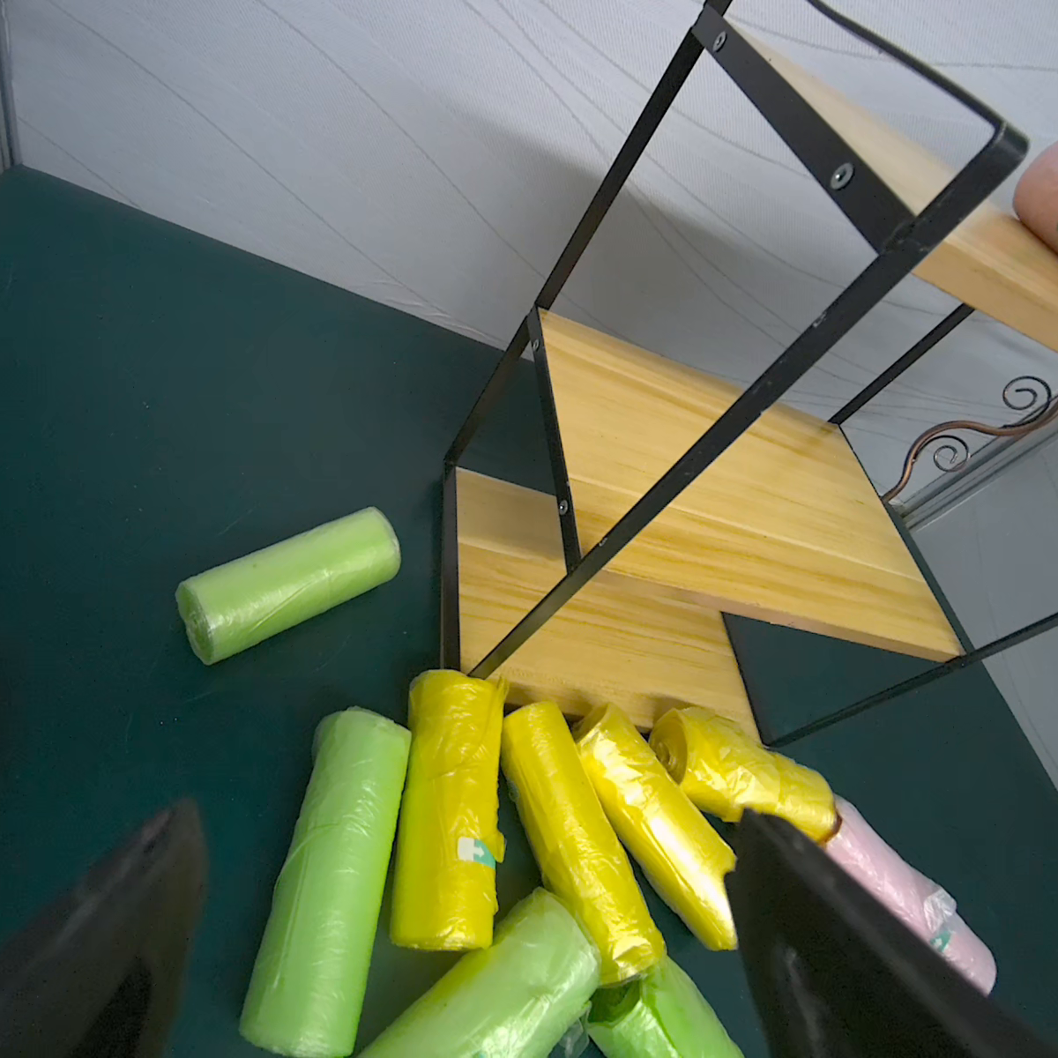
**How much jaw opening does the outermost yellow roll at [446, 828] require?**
5.2 cm

